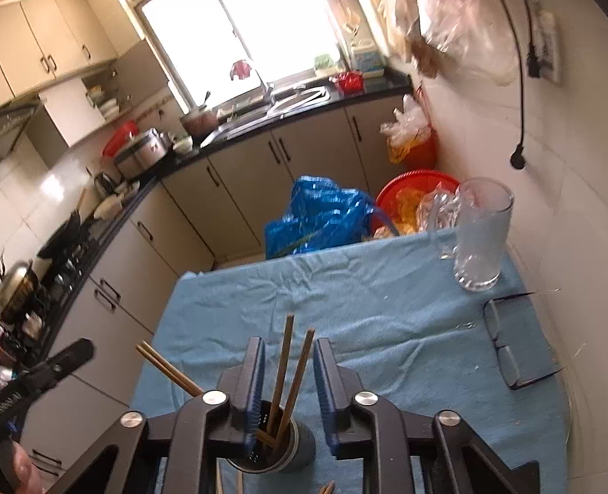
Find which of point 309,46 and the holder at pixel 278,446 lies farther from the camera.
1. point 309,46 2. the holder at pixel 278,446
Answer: 1.
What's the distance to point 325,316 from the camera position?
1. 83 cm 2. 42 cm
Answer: 2.
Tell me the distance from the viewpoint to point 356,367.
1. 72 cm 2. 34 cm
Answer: 2.
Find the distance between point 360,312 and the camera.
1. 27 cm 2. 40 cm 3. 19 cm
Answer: 2.
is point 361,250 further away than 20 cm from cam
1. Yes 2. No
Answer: 1.
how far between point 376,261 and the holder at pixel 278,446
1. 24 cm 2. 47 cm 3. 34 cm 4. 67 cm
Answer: 3.
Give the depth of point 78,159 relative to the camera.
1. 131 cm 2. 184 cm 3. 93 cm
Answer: 1.
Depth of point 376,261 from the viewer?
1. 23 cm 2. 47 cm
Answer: 2.
